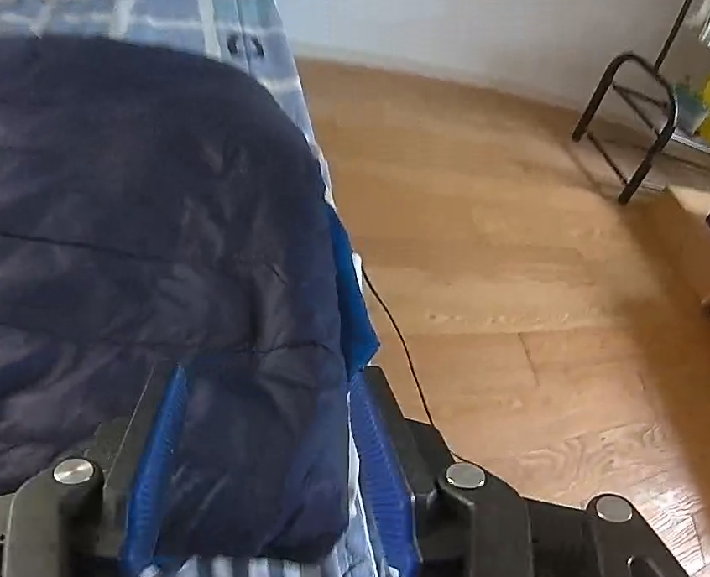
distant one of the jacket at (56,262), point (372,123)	point (372,123)
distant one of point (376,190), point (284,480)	point (376,190)
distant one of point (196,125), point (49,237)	point (196,125)
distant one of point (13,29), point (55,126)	point (13,29)
